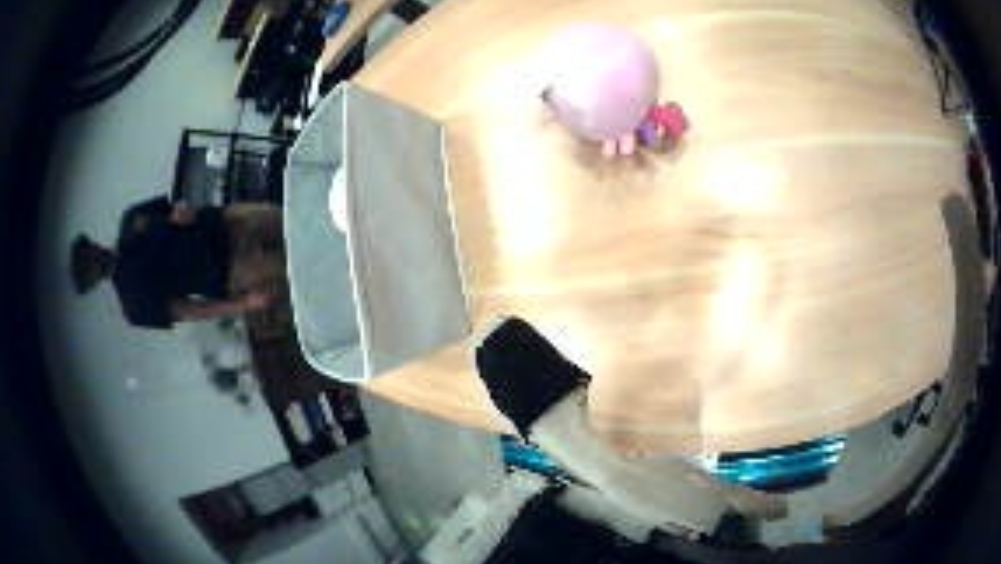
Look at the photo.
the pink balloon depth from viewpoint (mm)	172
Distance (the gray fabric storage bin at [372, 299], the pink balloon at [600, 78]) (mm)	275
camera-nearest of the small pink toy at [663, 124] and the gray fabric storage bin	small pink toy
